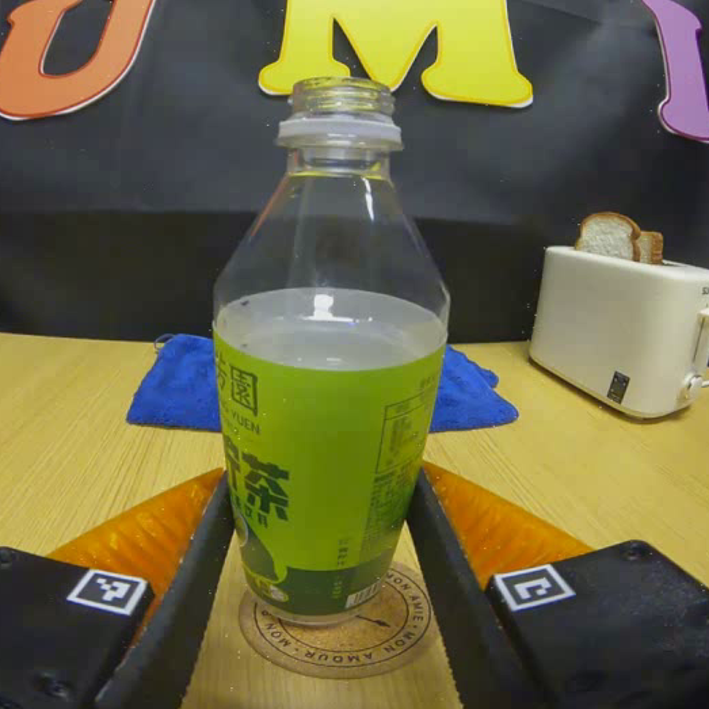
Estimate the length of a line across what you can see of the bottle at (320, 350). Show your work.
Actual span ≈ 5.3 cm
Edges: (215, 347), (443, 355)
Apparent span = √((443 − 215)² + (355 − 347)²) = 228 px
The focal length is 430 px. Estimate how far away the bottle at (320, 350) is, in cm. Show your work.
Distance = focal length × actual span / apparent span = 430 × 5.3 / 228 = 10.0 cm
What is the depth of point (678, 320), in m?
0.260
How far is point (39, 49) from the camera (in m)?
0.416
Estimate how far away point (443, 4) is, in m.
0.401
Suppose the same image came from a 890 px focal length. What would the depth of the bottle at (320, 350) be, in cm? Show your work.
Distance = focal length × actual span / apparent span = 890 × 5.3 / 228 = 20.7 cm
